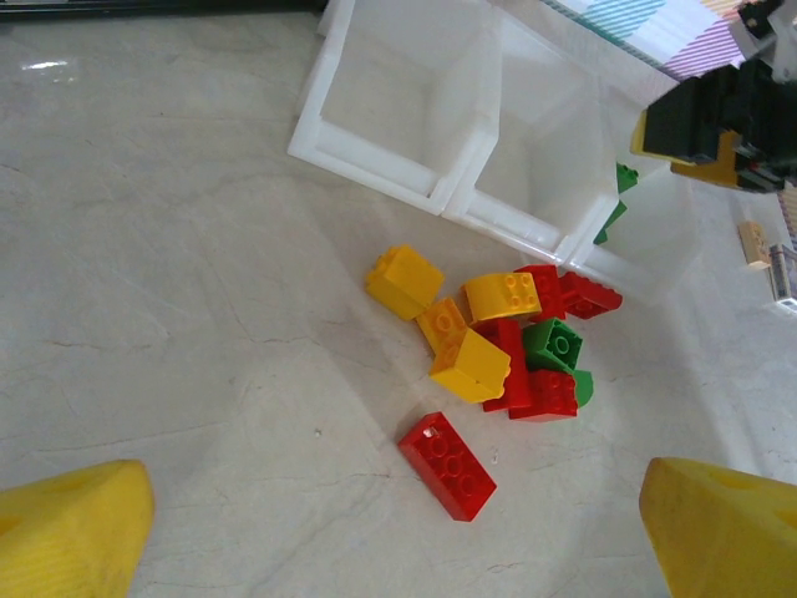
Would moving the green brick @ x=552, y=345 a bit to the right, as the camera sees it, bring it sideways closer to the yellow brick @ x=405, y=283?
no
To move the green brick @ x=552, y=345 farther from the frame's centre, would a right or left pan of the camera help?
left
